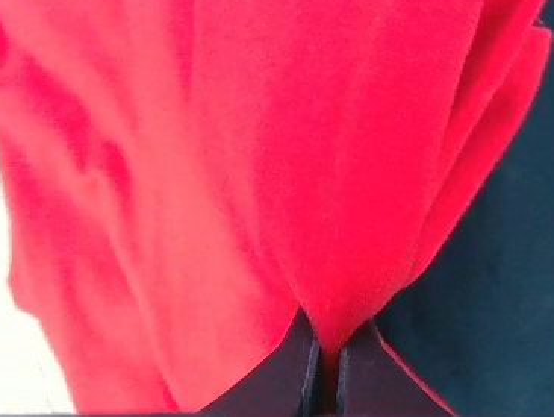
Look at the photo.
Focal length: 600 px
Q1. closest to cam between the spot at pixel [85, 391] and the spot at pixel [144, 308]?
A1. The spot at pixel [144, 308] is nearer the lens.

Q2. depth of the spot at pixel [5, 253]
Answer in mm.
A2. Around 309 millimetres.

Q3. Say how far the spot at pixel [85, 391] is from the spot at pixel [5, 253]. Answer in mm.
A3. Estimated: 83 millimetres.

